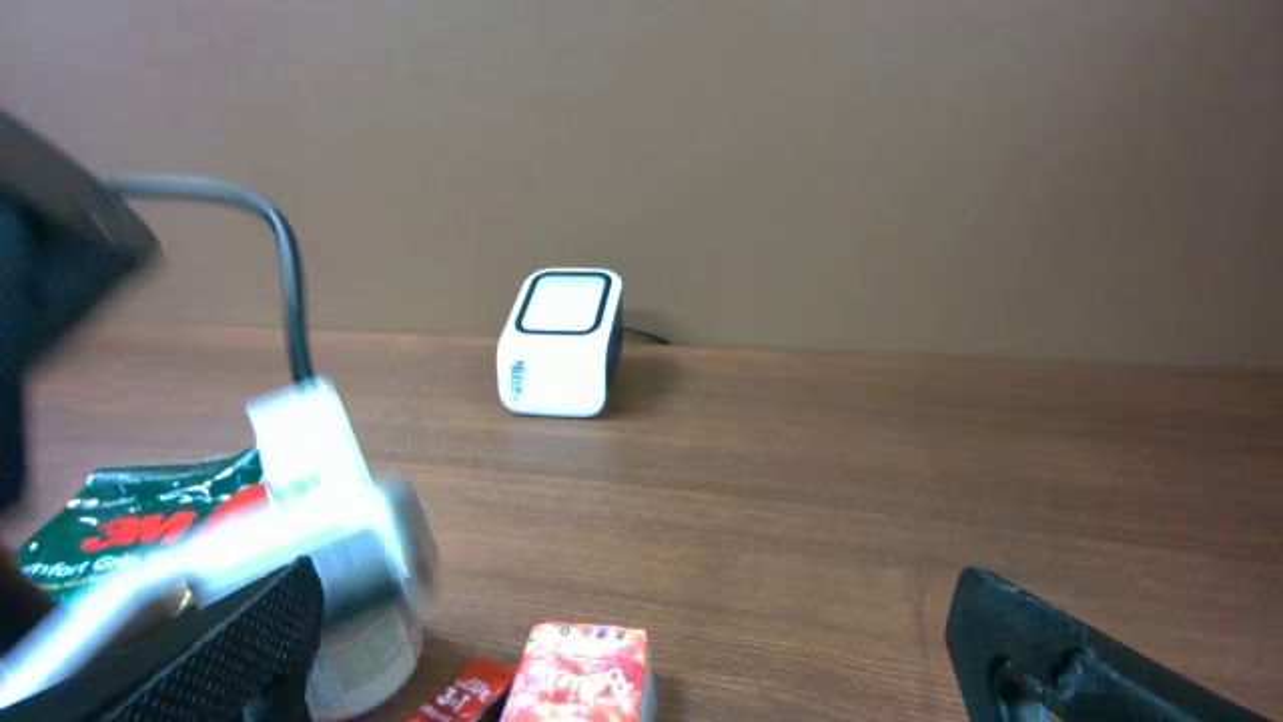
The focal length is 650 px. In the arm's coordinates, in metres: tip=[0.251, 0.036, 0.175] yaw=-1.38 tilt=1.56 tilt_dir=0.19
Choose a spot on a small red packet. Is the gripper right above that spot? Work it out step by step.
Small red packet: pixel (586, 680)
Going straight down, the gripper lands: below the image
Offset right in the image ≈ -0.026 m
Offset up in the image ≈ 0.116 m
Image right, in the arm's axes = (cos(yaw), sin(yaw)) = (cos(-1.38), sin(-1.38)) = (0.190, -0.982)
Image up, in the arm's axes = (-sin(yaw), cos(yaw)) = (0.982, 0.190)
Move = offset right × image right + offset up × image up = -0.026 × (0.190, -0.982) + 0.116 × (0.982, 0.190) = (0.109, 0.048) m
Target = tip + move = (0.251, 0.036) + (0.109, 0.048) = (0.360, 0.084) m
Length of the move = √(0.109² + 0.048²) = 0.119 m
Lined up (within 0.02 m)? 0.119 ≥ 0.02, so no
